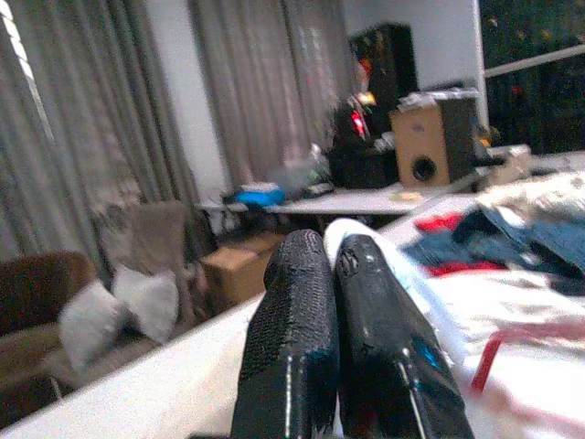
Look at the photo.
Find which of the point at (516,417) and the point at (536,328) lies farther from the camera.
the point at (536,328)
What's the length of the vector from the point at (467,214) to the point at (536,328)?
10.8in
What's the camera depth reading for the point at (467,214)?
28.4in
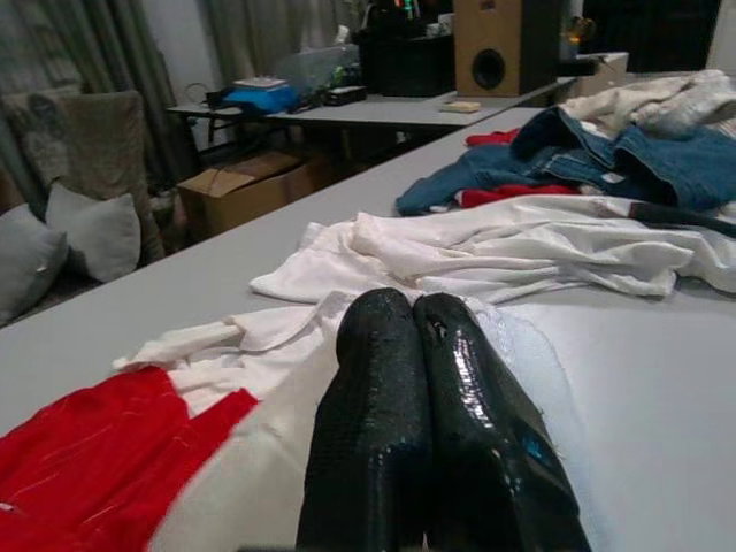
Find which of the point at (451,330) and the point at (74,261) lies farther from the camera.
the point at (74,261)
What's the length of the vector from the point at (244,297) to the point at (451,330)?
18.7in
What's the camera depth reading for the point at (5,447)?
12.1in
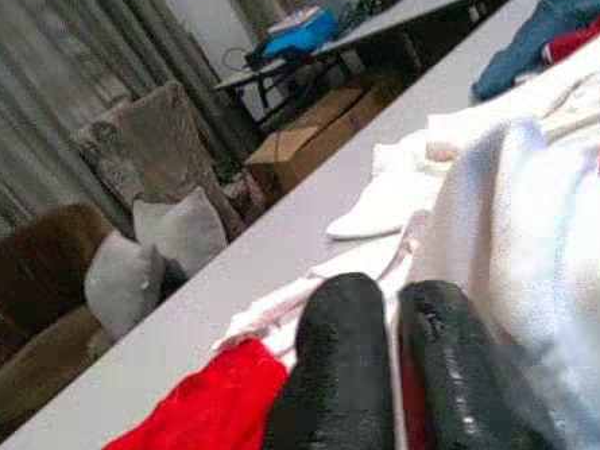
Find which of the point at (343,416) and the point at (285,252) lies farther from the camera.
the point at (285,252)
What's the length of the vector from the point at (595,376) to the point at (580,2)?
24.4in
What's the camera depth reading for the point at (560,174)?
3.6in
